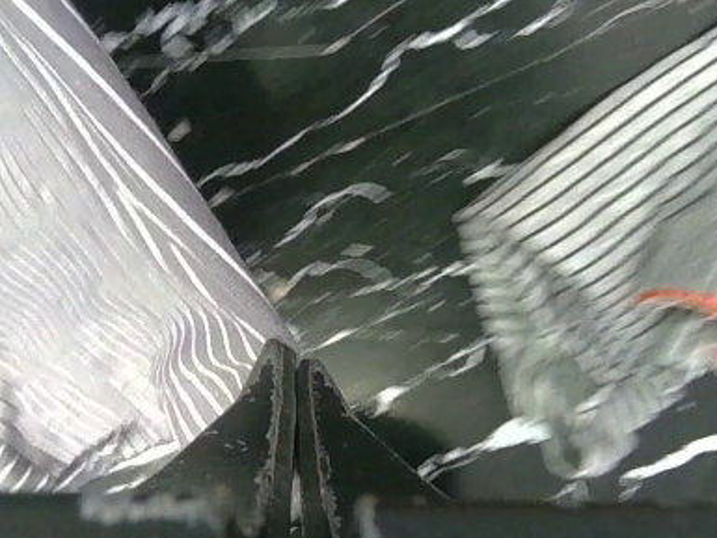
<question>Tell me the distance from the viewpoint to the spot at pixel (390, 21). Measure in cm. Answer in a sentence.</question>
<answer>I'd estimate 24.4 centimetres.</answer>
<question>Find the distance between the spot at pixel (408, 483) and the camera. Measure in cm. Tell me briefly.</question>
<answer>Looks like 8.3 centimetres.</answer>
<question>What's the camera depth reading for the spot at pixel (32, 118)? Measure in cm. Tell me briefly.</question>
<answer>21.3 centimetres from the camera.</answer>
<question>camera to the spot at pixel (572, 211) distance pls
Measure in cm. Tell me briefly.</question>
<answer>Looks like 24.2 centimetres.</answer>
